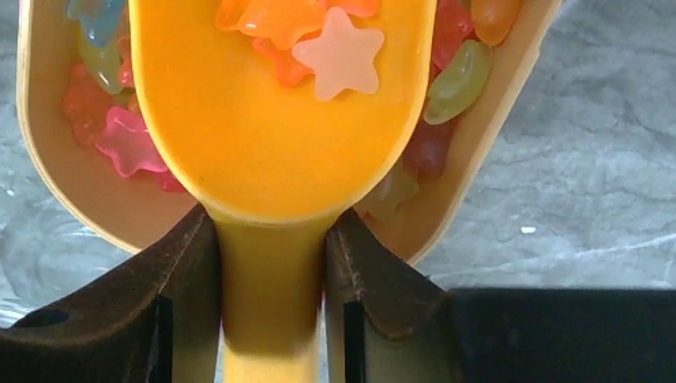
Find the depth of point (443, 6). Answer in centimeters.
13.1 cm
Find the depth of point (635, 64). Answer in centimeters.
16.0 cm
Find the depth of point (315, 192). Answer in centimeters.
12.3 cm
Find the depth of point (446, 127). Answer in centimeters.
15.4 cm
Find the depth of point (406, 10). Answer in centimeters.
11.6 cm
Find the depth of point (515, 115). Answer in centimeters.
17.1 cm
